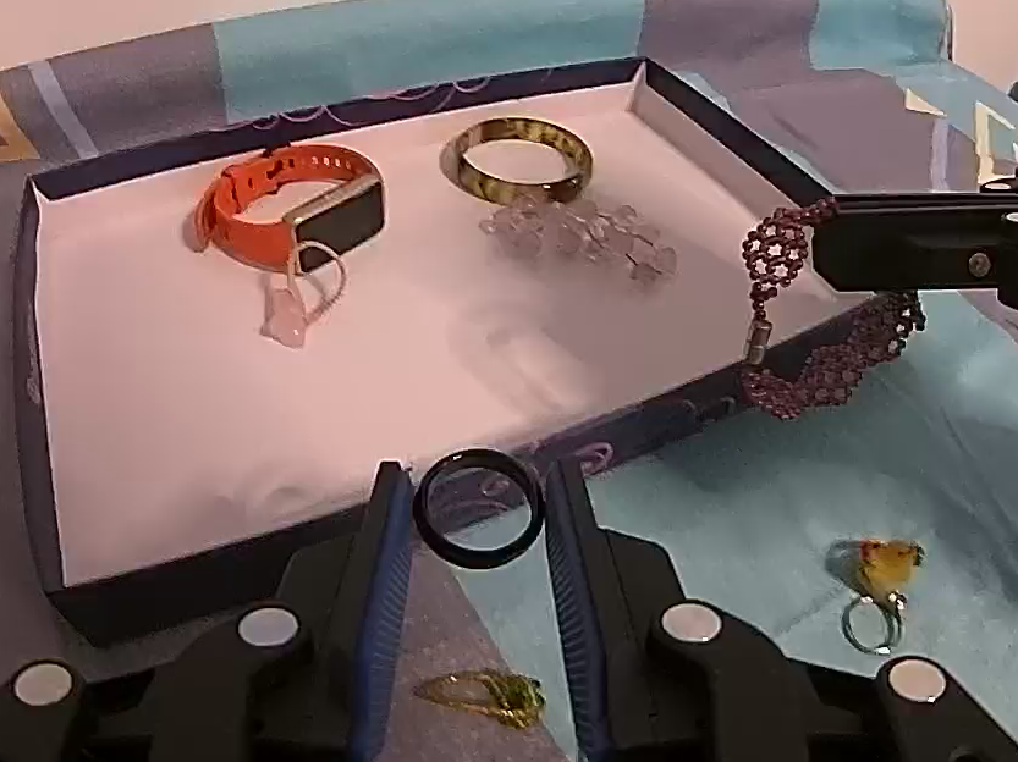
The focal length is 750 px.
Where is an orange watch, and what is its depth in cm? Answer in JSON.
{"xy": [342, 217], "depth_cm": 26.8}
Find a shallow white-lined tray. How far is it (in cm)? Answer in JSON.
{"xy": [193, 432], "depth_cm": 21.2}
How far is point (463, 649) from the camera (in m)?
0.17
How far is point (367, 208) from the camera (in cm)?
27.6
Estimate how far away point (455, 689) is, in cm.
16.3
